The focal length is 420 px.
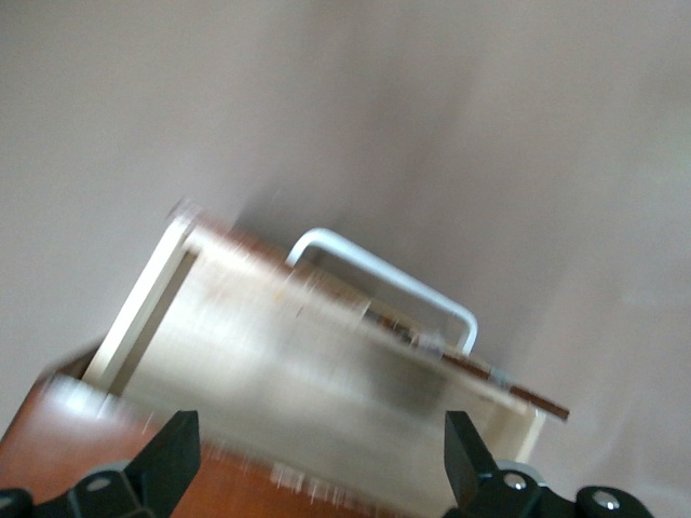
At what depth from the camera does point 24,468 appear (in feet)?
0.740

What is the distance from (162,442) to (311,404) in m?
0.223

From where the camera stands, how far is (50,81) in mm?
409

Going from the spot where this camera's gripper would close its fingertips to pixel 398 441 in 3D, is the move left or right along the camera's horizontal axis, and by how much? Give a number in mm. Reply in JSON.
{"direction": "right", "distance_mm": 53}

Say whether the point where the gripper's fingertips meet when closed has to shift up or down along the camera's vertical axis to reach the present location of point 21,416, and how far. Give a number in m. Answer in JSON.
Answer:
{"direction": "down", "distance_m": 0.021}

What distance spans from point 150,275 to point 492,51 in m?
0.469

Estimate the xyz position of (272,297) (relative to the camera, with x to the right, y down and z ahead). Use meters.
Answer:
(-0.060, 0.027, 0.332)

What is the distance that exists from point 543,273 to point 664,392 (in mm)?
249

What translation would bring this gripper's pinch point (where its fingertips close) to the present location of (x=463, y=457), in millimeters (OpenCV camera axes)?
(44, -6, -44)

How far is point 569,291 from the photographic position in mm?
532

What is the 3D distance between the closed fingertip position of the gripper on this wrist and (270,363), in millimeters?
176

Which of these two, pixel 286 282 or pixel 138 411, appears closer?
pixel 138 411

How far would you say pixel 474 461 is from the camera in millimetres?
115

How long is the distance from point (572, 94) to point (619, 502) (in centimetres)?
56.1

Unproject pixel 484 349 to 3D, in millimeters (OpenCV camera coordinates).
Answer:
(164, 104, 507)

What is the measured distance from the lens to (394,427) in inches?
14.16

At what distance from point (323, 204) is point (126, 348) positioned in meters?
0.254

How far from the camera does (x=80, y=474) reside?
0.231m

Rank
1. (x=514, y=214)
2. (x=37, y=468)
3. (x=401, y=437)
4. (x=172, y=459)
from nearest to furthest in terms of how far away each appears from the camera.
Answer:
(x=172, y=459), (x=37, y=468), (x=401, y=437), (x=514, y=214)

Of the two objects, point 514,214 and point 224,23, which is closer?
point 224,23

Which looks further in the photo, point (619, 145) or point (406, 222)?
point (619, 145)

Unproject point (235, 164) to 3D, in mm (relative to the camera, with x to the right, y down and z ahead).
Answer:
(-120, -106, 445)

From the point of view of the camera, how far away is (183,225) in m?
0.270

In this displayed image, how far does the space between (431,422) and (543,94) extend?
0.421 m

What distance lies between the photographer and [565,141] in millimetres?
528

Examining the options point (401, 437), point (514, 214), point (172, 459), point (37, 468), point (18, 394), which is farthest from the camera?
point (514, 214)

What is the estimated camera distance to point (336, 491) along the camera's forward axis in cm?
26.4
